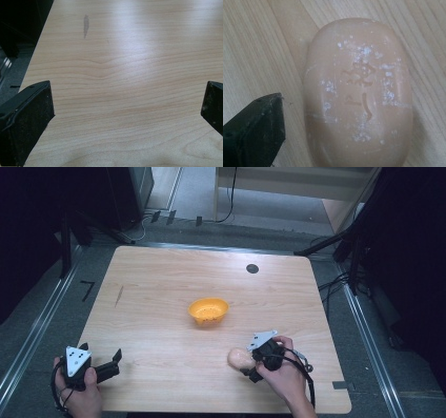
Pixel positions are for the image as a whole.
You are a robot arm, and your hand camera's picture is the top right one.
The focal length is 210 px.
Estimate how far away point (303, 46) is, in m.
0.14
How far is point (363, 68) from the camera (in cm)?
10.4
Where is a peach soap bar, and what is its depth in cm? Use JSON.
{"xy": [358, 101], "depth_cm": 10.1}
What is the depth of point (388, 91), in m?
0.10
